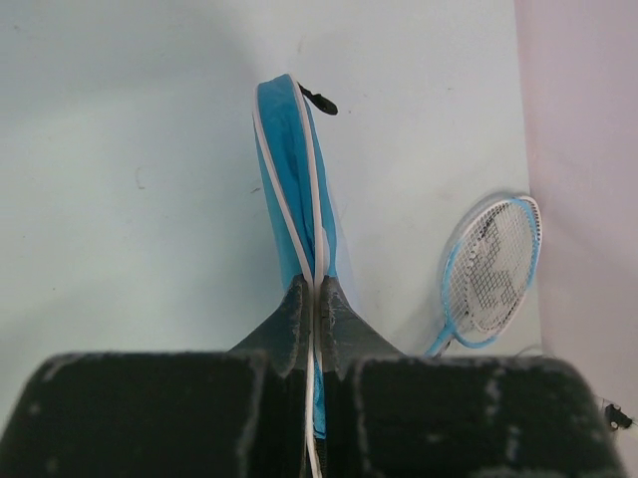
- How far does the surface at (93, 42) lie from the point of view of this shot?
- Looks like 24.6 cm.
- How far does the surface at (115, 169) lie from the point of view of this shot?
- Looks like 26.6 cm.
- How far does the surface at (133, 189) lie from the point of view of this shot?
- Looks like 27.4 cm.
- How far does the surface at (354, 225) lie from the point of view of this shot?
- Looks like 40.9 cm.
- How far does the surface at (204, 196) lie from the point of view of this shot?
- Looks like 30.7 cm.
